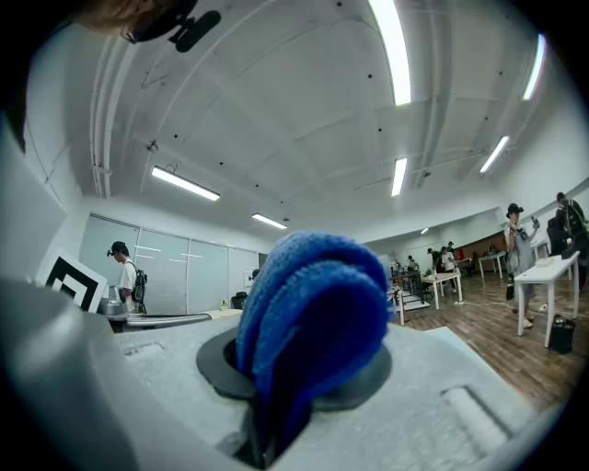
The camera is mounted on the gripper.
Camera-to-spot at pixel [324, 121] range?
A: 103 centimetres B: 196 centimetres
B
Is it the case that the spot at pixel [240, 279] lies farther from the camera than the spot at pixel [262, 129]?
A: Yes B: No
A
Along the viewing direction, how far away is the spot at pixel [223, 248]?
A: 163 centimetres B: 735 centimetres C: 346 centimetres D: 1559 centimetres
C
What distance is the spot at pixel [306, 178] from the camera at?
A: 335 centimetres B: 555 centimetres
A
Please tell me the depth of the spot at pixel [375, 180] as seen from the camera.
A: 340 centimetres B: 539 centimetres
A
